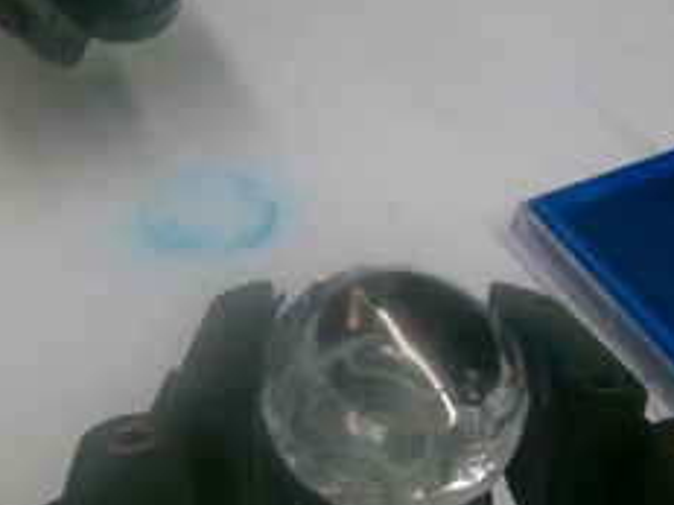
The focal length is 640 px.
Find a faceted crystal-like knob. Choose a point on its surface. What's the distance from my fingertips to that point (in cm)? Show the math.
Where the fingertips would meet: pixel (378, 354), depth: about 11.2 cm
Faceted crystal-like knob: pixel (395, 398), depth: about 8.4 cm
Ahead = object depth - fingertip depth = 8.4 - 11.2 = -2.8 cm
Right of the fingertips: about 0.0 cm
Down from the fingertips: about 0.4 cm
Straight-line distance = sqrt(ahead^2 + right^2 + down^2) = sqrt((-2.8)^2 + 0.0^2 + 0.4^2) = 2.8 cm
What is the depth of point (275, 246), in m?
0.228
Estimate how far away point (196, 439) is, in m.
0.076
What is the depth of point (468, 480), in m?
0.081
